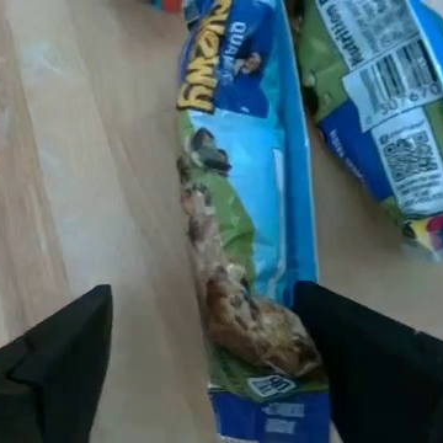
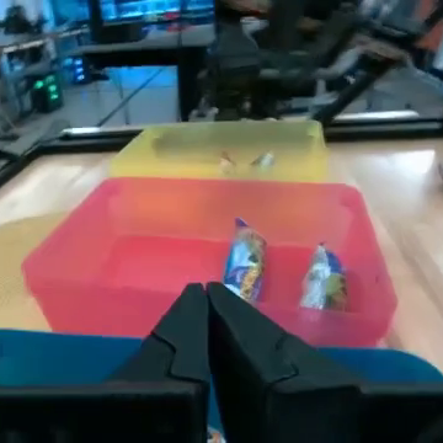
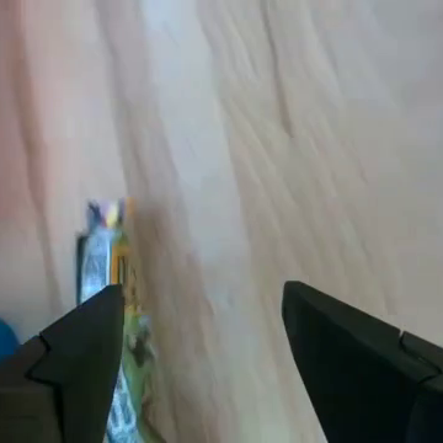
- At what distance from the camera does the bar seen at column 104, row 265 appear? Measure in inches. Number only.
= 5.7
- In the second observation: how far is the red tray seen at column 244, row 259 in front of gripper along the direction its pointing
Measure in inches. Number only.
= 9.2
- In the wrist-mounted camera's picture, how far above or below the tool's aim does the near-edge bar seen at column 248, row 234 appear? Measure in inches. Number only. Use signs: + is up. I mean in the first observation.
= 0.9
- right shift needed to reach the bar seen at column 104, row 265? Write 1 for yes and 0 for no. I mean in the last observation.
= 0
